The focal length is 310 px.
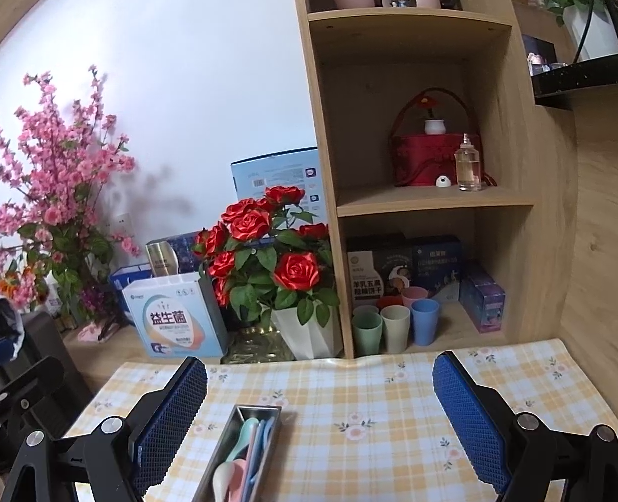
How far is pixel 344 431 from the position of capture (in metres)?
0.48

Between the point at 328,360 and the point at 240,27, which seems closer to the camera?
the point at 328,360

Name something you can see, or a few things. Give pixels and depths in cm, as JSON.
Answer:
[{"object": "spoons", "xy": [227, 481], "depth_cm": 36.7}]

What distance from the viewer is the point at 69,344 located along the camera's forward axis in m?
0.98

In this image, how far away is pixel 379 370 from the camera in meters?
0.62

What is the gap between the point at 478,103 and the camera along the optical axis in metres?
0.66

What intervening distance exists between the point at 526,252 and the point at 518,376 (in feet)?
0.88

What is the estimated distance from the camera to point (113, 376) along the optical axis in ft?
2.32

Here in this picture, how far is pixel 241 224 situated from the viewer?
0.53 metres

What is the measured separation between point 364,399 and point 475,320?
406mm

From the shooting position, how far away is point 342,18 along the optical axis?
1.461ft

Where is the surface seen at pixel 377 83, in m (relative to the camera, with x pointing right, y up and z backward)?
(0.186, 0.474, -0.762)

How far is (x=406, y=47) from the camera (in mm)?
601

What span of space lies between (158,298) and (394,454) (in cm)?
68.8

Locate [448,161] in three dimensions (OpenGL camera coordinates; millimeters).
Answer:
(334, 222, -673)

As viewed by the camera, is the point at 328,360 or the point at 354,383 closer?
the point at 354,383

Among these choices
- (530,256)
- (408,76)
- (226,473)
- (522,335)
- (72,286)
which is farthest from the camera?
(72,286)

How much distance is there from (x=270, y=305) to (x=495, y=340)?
0.57 meters
